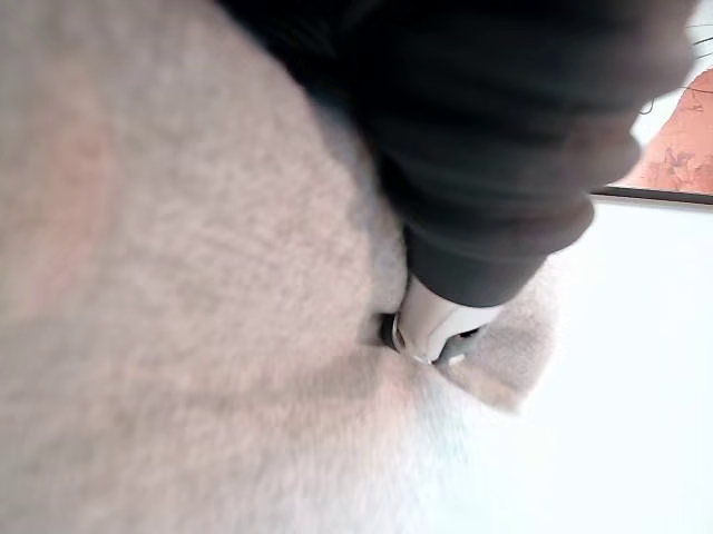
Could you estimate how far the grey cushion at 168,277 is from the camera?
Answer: 59 millimeters.
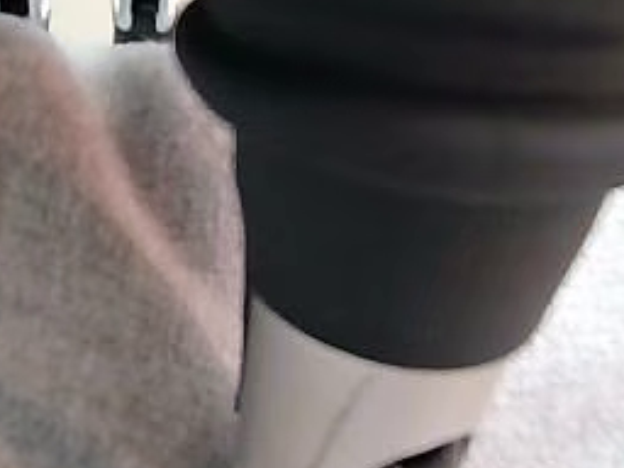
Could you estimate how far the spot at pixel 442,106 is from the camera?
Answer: 61 millimeters.
